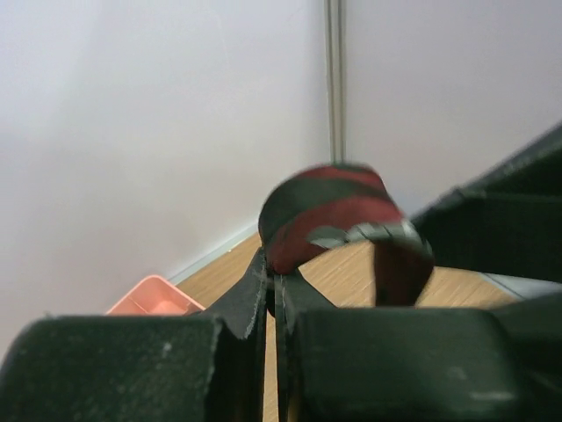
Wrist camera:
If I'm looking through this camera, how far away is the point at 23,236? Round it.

about 0.54 metres

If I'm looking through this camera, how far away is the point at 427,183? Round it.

about 0.73 metres

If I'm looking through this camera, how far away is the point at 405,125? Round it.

about 0.70 metres

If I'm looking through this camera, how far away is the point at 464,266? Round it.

about 0.13 metres

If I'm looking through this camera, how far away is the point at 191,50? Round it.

about 0.56 metres

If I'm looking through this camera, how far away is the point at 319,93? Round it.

about 0.78 metres

